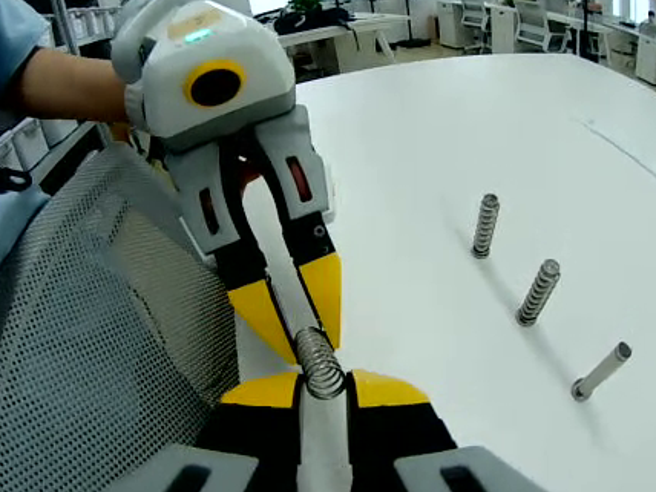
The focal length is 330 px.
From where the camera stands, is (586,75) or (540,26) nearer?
(586,75)

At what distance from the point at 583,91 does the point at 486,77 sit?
25.2 cm

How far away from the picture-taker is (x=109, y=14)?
168.2cm

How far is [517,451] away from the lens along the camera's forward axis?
0.481 feet

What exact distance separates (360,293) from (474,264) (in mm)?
101

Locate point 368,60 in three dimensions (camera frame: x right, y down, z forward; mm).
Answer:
(355, -1591, 2451)

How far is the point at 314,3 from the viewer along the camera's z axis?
2.340 metres

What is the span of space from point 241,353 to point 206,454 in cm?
18.7

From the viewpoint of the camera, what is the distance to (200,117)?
13.8 centimetres

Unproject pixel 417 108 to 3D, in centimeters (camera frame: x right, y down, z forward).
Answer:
(15.6, -23.7, 50.9)

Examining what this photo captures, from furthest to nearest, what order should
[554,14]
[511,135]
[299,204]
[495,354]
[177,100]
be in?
[554,14] > [511,135] > [495,354] > [299,204] > [177,100]

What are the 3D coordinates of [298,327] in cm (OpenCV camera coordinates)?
(-2.3, 6.3, 24.7)

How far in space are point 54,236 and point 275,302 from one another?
17.3cm

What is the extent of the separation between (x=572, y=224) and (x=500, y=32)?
3815 millimetres

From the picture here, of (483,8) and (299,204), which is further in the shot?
(483,8)

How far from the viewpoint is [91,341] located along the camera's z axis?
174mm

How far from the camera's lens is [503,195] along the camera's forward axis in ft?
1.031

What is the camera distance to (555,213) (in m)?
0.280

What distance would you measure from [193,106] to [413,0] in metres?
5.127

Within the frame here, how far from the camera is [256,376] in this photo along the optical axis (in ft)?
0.721

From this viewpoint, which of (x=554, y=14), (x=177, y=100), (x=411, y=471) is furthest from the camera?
(x=554, y=14)

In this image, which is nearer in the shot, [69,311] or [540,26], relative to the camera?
[69,311]

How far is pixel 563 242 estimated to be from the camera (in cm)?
25.2
